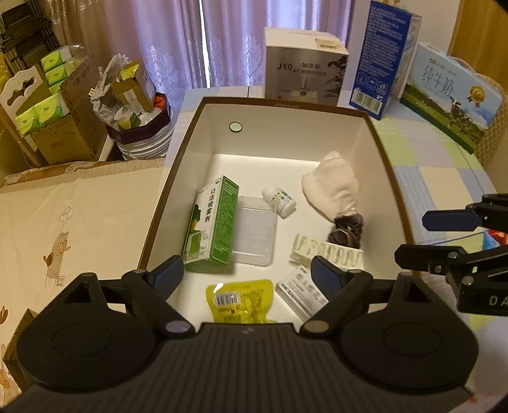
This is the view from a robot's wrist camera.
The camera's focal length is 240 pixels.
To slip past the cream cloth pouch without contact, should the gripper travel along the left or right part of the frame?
Left

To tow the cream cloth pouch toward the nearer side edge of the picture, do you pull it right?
Yes

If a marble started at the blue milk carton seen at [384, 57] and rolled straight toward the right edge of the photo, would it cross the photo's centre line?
No

